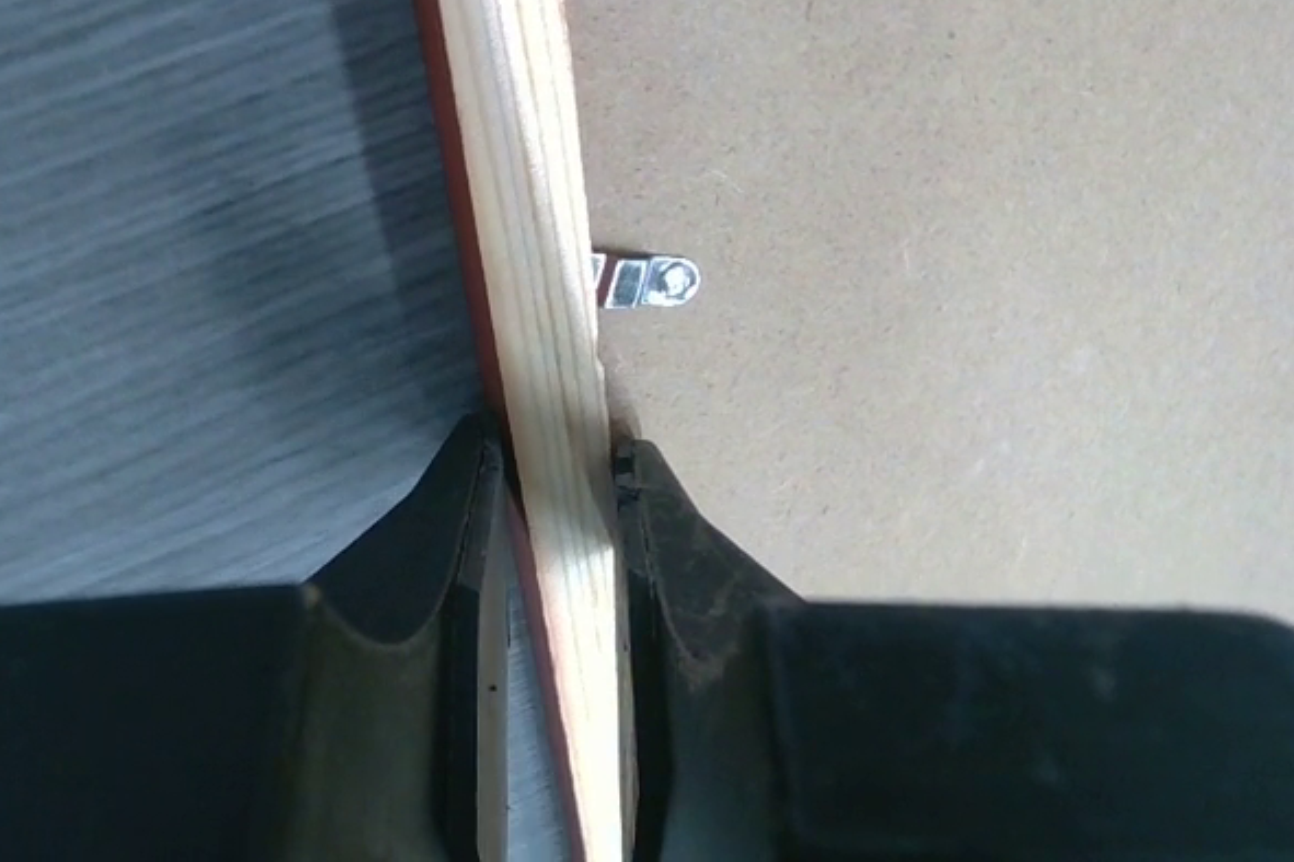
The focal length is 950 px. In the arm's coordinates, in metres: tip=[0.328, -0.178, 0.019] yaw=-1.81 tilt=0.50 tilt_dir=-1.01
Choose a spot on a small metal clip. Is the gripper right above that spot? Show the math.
Small metal clip: at (638, 281)
Where the gripper would land: (568, 455)
Error right in the image ≈ 0.013 m
Error up in the image ≈ 0.026 m
Image right, in the arm's axes = (cos(yaw), sin(yaw)) = (cos(-1.81), sin(-1.81)) = (-0.237, -0.972)
Image up, in the arm's axes = (-sin(yaw), cos(yaw)) = (0.972, -0.237)
Move = error right × image right + error up × image up = 0.013 × (-0.237, -0.972) + 0.026 × (0.972, -0.237) = (0.022, -0.019) m
Goal = tip + move = (0.328, -0.178) + (0.022, -0.019) = (0.350, -0.197) m
Distance to move = √(0.022² + (-0.019)²) = 0.029 m
Lined up (within 0.02 m)? 0.029 ≥ 0.02, so no
